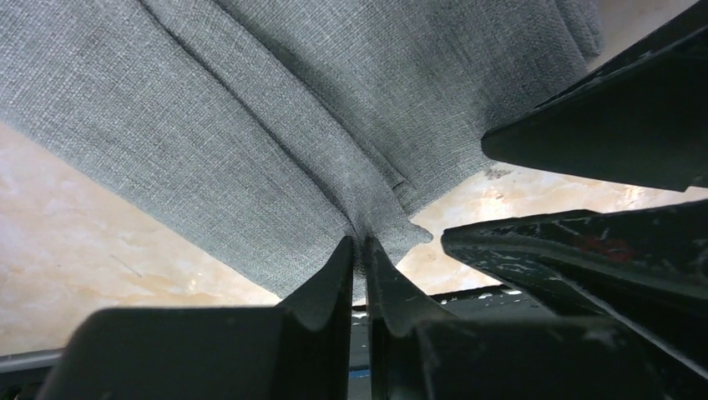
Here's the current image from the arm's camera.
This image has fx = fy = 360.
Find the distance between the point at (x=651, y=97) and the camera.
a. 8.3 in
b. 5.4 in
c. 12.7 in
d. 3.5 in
d
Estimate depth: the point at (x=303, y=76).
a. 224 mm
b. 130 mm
b
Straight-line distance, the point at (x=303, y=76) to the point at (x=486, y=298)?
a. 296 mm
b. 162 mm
b
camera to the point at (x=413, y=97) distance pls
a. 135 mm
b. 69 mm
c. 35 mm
a
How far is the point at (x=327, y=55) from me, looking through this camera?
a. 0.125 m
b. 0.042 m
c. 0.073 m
a
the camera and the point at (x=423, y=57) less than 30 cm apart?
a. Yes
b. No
a
